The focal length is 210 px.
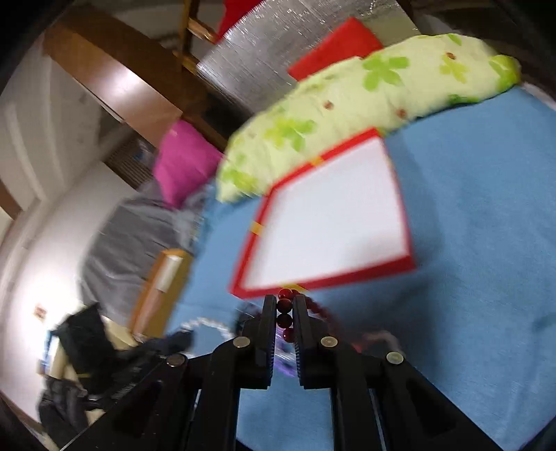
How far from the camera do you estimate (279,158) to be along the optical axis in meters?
0.455

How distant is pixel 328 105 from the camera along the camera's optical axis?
1.124 ft

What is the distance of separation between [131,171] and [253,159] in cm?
477.8

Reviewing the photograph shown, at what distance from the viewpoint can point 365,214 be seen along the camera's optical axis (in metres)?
0.253

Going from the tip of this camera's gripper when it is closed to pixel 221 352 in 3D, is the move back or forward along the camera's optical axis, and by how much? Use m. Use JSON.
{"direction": "back", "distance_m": 0.054}

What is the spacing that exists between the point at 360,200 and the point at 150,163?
503.9cm

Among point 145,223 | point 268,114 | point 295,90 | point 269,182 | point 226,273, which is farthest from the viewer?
point 145,223

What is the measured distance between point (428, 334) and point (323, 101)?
0.423 metres

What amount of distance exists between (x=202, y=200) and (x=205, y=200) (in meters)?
0.016

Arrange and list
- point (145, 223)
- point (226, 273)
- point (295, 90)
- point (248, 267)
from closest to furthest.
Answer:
point (248, 267) < point (226, 273) < point (295, 90) < point (145, 223)

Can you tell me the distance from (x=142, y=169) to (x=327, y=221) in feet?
16.877

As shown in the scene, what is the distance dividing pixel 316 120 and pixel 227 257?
14.09 inches

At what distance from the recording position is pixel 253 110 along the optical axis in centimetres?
96.6

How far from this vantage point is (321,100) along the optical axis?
35.3 centimetres

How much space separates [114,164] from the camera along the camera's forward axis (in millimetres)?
3328

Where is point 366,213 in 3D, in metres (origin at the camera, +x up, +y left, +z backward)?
(0.039, -0.107, -0.252)

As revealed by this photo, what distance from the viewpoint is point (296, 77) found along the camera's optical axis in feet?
2.415

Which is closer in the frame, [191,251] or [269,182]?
[269,182]

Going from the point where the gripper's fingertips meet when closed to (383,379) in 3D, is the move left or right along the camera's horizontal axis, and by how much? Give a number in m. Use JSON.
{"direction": "right", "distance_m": 0.037}

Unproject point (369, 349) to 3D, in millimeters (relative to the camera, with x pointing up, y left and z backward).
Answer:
(-92, -77, -160)

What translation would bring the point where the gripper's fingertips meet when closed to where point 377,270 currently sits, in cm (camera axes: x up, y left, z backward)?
(1.3, -8.8, -5.5)

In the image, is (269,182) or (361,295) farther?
(269,182)

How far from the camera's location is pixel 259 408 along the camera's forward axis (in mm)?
194

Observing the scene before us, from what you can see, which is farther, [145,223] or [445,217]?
[145,223]

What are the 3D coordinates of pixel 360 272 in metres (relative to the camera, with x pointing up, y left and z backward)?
(-0.027, -0.075, -0.193)

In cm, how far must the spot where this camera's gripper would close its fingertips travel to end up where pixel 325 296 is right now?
11.5

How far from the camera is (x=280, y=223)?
0.391 meters
